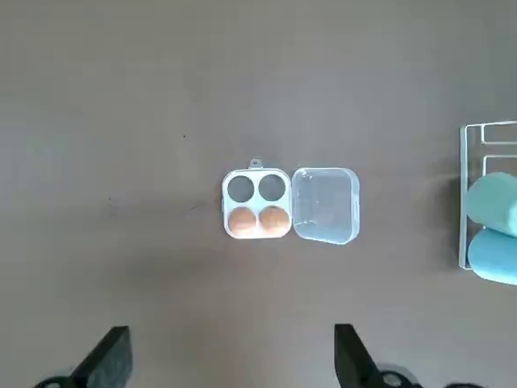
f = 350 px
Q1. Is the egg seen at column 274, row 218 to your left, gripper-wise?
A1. nope

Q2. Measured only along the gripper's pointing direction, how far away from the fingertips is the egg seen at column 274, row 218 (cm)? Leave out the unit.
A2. 35.3

